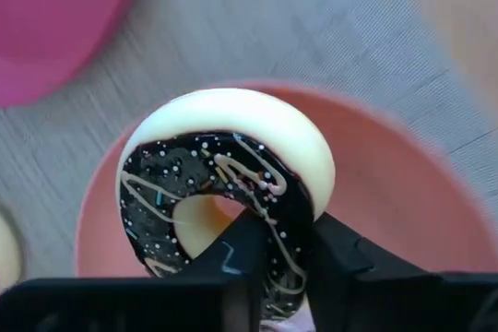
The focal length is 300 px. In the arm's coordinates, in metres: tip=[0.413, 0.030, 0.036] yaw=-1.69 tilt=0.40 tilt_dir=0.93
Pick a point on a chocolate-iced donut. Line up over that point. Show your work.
Chocolate-iced donut: at (227, 188)
Spot straight below the gripper: (287, 217)
Error right in the image ≈ -0.010 m
Error up in the image ≈ 0.016 m
Image right, in the arm's axes = (cos(yaw), sin(yaw)) = (cos(-1.69), sin(-1.69)) = (-0.119, -0.993)
Image up, in the arm's axes = (-sin(yaw), cos(yaw)) = (0.993, -0.119)
Move = error right × image right + error up × image up = -0.010 × (-0.119, -0.993) + 0.016 × (0.993, -0.119) = (0.017, 0.008) m
New position = tip + move = (0.413, 0.030) + (0.017, 0.008) = (0.430, 0.038) m
Length of the move = √(0.017² + 0.008²) = 0.019 m
Lined up already (within 0.02 m)? 0.019 < 0.02, so yes
